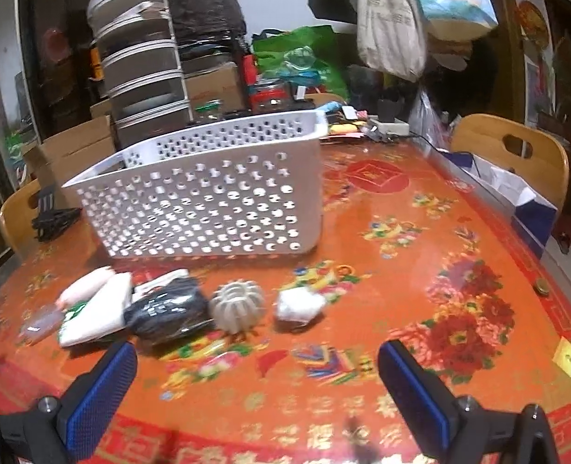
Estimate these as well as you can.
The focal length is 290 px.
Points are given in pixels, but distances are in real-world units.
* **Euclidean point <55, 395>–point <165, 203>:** 21.4 cm
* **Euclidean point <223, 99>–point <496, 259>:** 112.1 cm
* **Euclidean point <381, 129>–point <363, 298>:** 64.5 cm
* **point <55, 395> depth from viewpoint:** 15.5 cm
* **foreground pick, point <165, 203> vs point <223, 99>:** point <165, 203>
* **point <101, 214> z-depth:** 27.4 cm
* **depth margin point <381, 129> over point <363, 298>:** 50.4 cm
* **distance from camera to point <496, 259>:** 24.9 cm
